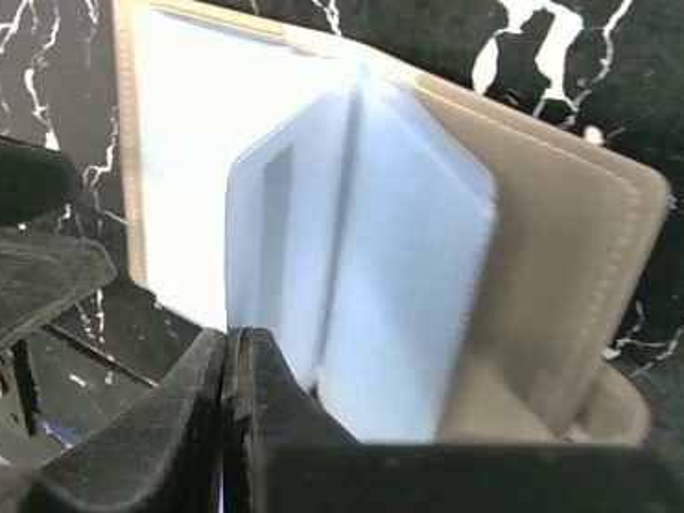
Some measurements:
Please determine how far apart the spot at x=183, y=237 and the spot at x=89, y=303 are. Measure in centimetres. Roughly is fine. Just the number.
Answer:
8
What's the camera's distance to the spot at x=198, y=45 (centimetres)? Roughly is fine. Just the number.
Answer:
20
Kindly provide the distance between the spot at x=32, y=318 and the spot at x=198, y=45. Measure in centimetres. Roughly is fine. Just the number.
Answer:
9
